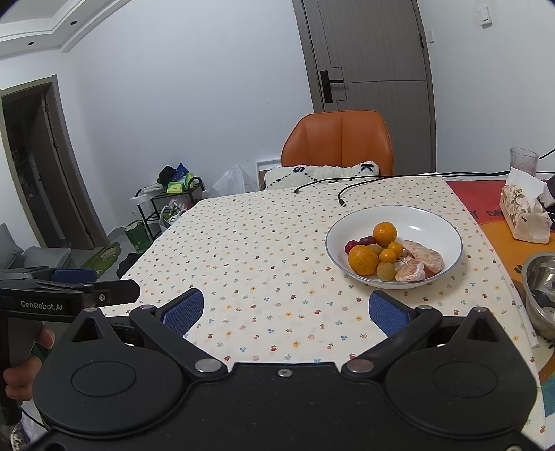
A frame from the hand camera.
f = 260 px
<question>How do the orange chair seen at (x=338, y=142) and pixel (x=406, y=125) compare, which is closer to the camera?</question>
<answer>the orange chair seen at (x=338, y=142)</answer>
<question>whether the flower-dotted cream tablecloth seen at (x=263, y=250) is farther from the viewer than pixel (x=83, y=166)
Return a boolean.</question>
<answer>false</answer>
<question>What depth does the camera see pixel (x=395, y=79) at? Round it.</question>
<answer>5 feet</answer>
